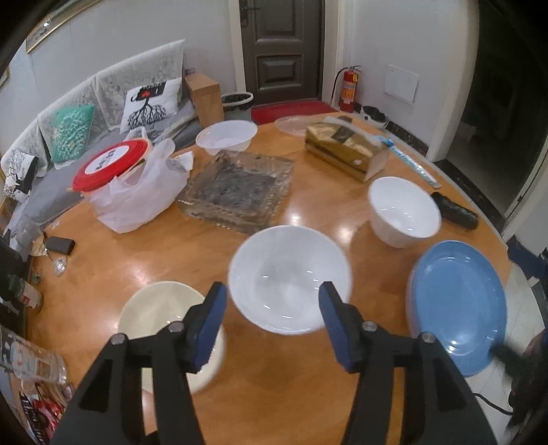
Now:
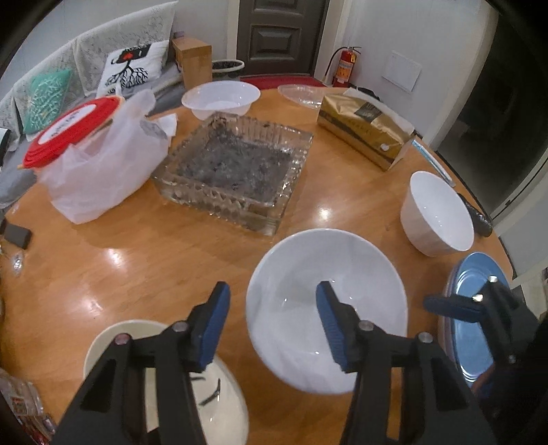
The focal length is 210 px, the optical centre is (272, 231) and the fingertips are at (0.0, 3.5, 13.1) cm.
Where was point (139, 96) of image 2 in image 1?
[163, 143]
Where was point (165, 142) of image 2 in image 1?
[184, 174]
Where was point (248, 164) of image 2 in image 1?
[246, 188]
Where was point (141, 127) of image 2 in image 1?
[166, 165]
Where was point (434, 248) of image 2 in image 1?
[395, 239]
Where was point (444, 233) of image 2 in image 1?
[412, 227]
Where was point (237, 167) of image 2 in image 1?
[238, 191]
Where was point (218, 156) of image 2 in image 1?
[225, 183]
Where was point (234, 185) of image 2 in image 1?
[235, 204]
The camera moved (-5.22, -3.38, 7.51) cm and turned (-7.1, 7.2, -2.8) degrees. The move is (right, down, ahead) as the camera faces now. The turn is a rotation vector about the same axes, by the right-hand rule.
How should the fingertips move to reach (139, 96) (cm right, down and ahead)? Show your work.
Match in image 1: (163, 143)
Lens distortion: too large to triangulate
Depth ≈ 14.6 cm
Right of the camera ≈ -13.4 cm
Down from the camera ≈ -13.6 cm
Offset = (right, down, depth) - fingertips = (-13.4, -13.6, 14.6) - (0.0, 3.5, 13.1) = (-13.4, -17.1, 1.5) cm
Between the fingers? no
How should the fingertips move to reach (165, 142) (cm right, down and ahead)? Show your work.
Match in image 1: (184, 174)
Lens distortion: too large to triangulate
Depth ≈ 22.9 cm
Right of the camera ≈ -13.9 cm
Down from the camera ≈ -11.6 cm
Offset = (right, down, depth) - fingertips = (-13.9, -11.6, 22.9) - (0.0, 3.5, 13.1) = (-13.9, -15.1, 9.8) cm
Between the fingers? no
